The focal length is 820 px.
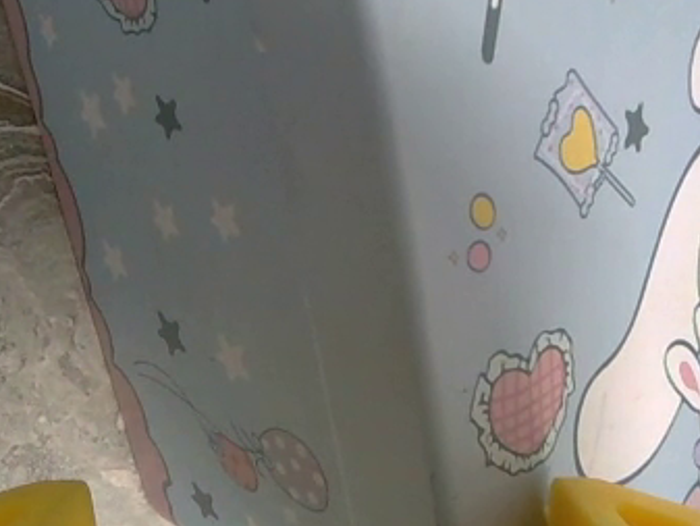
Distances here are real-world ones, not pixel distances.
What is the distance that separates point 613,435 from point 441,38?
56mm

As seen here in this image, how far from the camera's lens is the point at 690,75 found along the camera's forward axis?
3.97 inches

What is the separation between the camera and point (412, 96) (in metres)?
0.066

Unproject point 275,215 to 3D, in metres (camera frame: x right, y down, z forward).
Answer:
(-0.007, -0.005, 0.078)

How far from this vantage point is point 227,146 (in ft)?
0.262

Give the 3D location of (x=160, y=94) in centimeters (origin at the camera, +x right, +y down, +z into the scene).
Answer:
(-2.0, -1.8, 8.5)

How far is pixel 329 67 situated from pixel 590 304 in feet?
0.143

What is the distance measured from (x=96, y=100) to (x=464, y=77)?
1.97 inches

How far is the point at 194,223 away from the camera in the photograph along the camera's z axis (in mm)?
91

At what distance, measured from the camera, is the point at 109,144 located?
100 millimetres

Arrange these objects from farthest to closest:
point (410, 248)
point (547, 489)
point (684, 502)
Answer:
point (684, 502) → point (547, 489) → point (410, 248)

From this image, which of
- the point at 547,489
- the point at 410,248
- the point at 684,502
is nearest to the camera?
the point at 410,248

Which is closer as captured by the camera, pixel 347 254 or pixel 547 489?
pixel 347 254

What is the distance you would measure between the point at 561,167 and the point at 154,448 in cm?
7.9

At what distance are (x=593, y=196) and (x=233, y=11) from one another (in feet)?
0.141

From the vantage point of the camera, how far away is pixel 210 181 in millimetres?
85

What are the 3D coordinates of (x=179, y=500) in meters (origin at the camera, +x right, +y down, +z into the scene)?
(-0.027, 0.038, 0.130)

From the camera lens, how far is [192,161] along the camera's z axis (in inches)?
3.38

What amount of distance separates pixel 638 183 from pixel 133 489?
9.8cm

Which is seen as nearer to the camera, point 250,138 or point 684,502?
point 250,138

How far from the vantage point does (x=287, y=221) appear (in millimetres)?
77

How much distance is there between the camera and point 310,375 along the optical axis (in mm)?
85
